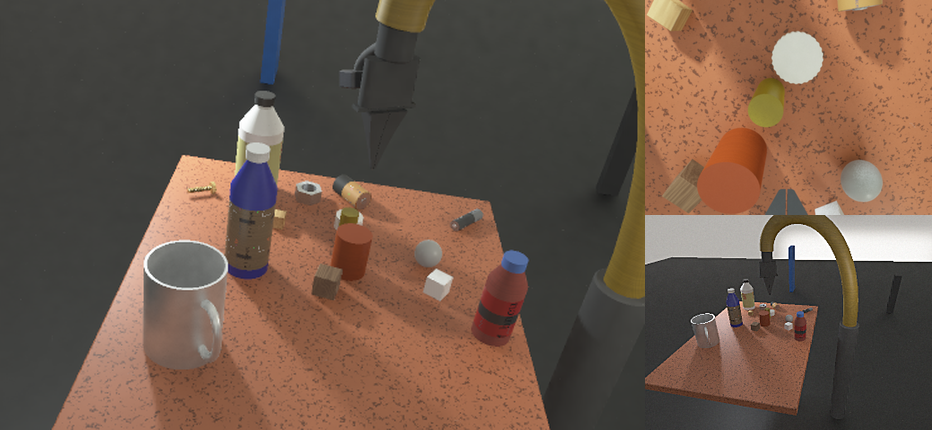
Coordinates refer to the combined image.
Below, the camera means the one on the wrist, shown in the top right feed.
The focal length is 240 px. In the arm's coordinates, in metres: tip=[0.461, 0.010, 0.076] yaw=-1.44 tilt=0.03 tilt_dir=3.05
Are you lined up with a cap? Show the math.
Cap: at (797, 57)
Where the gripper would land: (787, 102)
Offset right in the image ≈ 0.007 m
Offset up in the image ≈ 0.045 m
Image right, in the arm's axes = (cos(yaw), sin(yaw)) = (cos(-1.44), sin(-1.44)) = (0.130, -0.991)
Image up, in the arm's axes = (-sin(yaw), cos(yaw)) = (0.991, 0.130)
Move = offset right × image right + offset up × image up = 0.007 × (0.130, -0.991) + 0.045 × (0.991, 0.130) = (0.046, -0.001) m
Target = tip + move = (0.461, 0.010) + (0.046, -0.001) = (0.507, 0.009) m
Length of the move = √(0.046² + (-0.001)²) = 0.046 m
Lined up (within 0.02 m)? 0.046 ≥ 0.02, so no
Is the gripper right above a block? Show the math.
Block: at (669, 14)
Where the gripper would land: (787, 102)
Offset right in the image ≈ -0.093 m
Offset up in the image ≈ 0.078 m
Image right, in the arm's axes = (cos(yaw), sin(yaw)) = (cos(-1.44), sin(-1.44)) = (0.130, -0.991)
Image up, in the arm's axes = (-sin(yaw), cos(yaw)) = (0.991, 0.130)
Move = offset right × image right + offset up × image up = -0.093 × (0.130, -0.991) + 0.078 × (0.991, 0.130) = (0.065, 0.102) m
Target = tip + move = (0.461, 0.010) + (0.065, 0.102) = (0.526, 0.112) m
Length of the move = √(0.065² + 0.102²) = 0.121 m
Lined up (within 0.02 m)? 0.121 ≥ 0.02, so no
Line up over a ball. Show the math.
Ball: at (861, 180)
Where the gripper would land: (787, 102)
Offset right in the image ≈ 0.067 m
Offset up in the image ≈ -0.063 m
Image right, in the arm's axes = (cos(yaw), sin(yaw)) = (cos(-1.44), sin(-1.44)) = (0.130, -0.991)
Image up, in the arm's axes = (-sin(yaw), cos(yaw)) = (0.991, 0.130)
Move = offset right × image right + offset up × image up = 0.067 × (0.130, -0.991) + (-0.063) × (0.991, 0.130) = (-0.054, -0.075) m
Target = tip + move = (0.461, 0.010) + (-0.054, -0.075) = (0.407, -0.065) m
Length of the move = √((-0.054)² + (-0.075)²) = 0.092 m
Already lined up (within 0.02 m)? 0.092 ≥ 0.02, so no
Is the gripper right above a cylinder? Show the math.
Cylinder: at (767, 103)
Where the gripper would land: (787, 102)
Offset right in the image ≈ -0.015 m
Offset up in the image ≈ 0.017 m
Image right, in the arm's axes = (cos(yaw), sin(yaw)) = (cos(-1.44), sin(-1.44)) = (0.130, -0.991)
Image up, in the arm's axes = (-sin(yaw), cos(yaw)) = (0.991, 0.130)
Move = offset right × image right + offset up × image up = -0.015 × (0.130, -0.991) + 0.017 × (0.991, 0.130) = (0.015, 0.017) m
Target = tip + move = (0.461, 0.010) + (0.015, 0.017) = (0.476, 0.027) m
Length of the move = √(0.015² + 0.017²) = 0.023 m
Lined up (within 0.02 m)? 0.023 ≥ 0.02, so no
